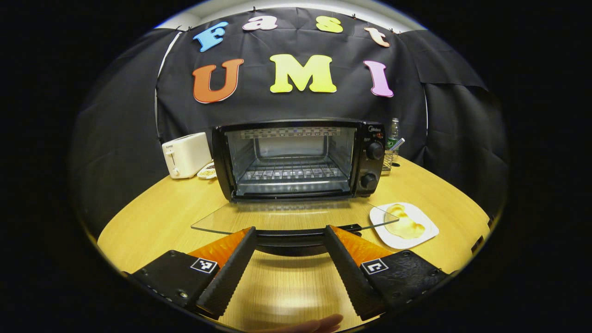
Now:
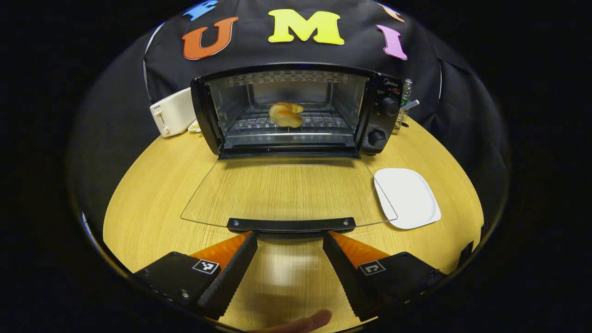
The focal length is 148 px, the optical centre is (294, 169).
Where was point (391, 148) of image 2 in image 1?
[384, 188]
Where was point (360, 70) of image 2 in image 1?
[349, 122]
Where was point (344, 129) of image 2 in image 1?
[340, 177]
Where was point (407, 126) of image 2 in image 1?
[398, 165]
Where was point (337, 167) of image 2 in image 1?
[336, 209]
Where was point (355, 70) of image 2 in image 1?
[345, 122]
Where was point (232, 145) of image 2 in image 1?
[243, 193]
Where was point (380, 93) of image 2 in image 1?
[367, 140]
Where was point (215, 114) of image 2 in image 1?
[230, 163]
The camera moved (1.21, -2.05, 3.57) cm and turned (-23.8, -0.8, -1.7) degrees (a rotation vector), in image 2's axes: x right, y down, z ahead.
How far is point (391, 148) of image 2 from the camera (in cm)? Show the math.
In image 1: (384, 188)
Lens distortion: too large to triangulate
Estimated depth: about 29.3 cm
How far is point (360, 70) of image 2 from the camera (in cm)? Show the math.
In image 1: (349, 122)
Lens distortion: too large to triangulate
Estimated depth: about 13.6 cm
